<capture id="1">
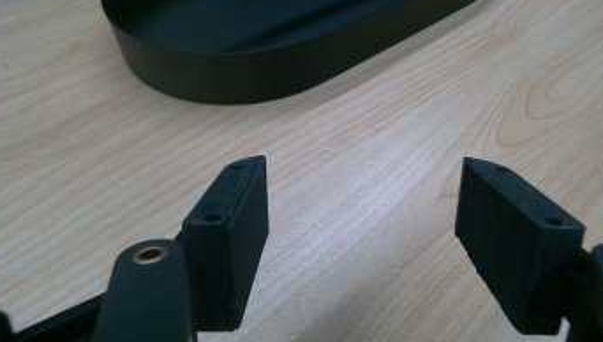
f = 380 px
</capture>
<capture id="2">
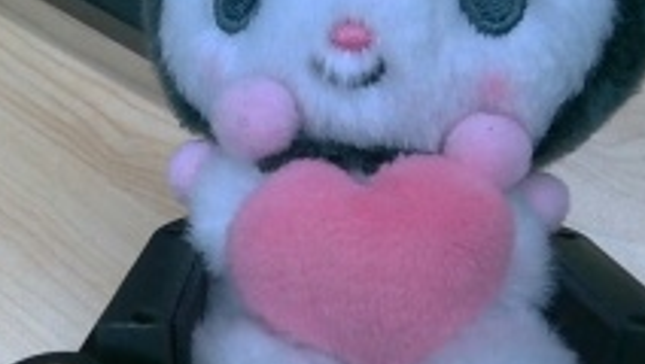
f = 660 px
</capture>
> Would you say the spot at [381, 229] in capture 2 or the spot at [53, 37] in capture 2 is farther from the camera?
Comparing how far the spot at [381, 229] in capture 2 and the spot at [53, 37] in capture 2 are from the camera, the farther is the spot at [53, 37] in capture 2.
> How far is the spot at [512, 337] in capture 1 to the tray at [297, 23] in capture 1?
Between the spot at [512, 337] in capture 1 and the tray at [297, 23] in capture 1, the distance is 21.0 cm.
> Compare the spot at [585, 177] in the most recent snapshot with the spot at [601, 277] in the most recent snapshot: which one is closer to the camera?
Of the spot at [585, 177] in the most recent snapshot and the spot at [601, 277] in the most recent snapshot, the one in front from the camera's view is the spot at [601, 277] in the most recent snapshot.
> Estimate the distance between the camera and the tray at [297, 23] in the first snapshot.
The distance from the camera to the tray at [297, 23] in the first snapshot is 24.9 cm.
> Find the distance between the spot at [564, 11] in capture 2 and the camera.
From the lens, the spot at [564, 11] in capture 2 is about 7.3 cm away.
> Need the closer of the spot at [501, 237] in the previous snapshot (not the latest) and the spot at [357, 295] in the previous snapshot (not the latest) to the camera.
Measured from the camera, the closer of the spot at [501, 237] in the previous snapshot (not the latest) and the spot at [357, 295] in the previous snapshot (not the latest) is the spot at [501, 237] in the previous snapshot (not the latest).
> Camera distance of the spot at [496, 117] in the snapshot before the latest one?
Relative to the camera, the spot at [496, 117] in the snapshot before the latest one sits at a depth of 19.2 cm.
